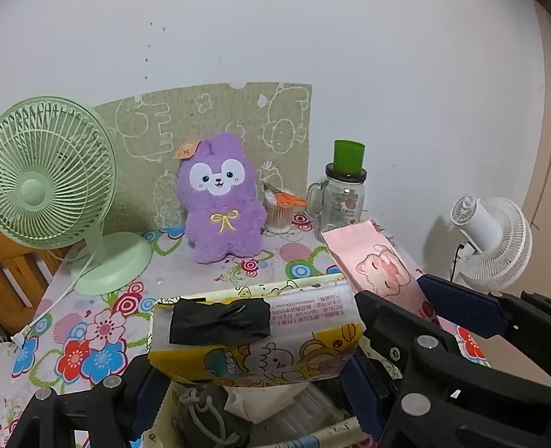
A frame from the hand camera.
Find the depth of the spot at column 240, row 251. Answer: Approximately 42.2 cm.
Find the depth of the spot at column 167, row 87. Answer: Approximately 38.8 cm.
Find the depth of the spot at column 330, row 49. Answer: Approximately 41.6 cm.
Find the depth of the spot at column 342, row 312. Answer: Approximately 7.7 cm.
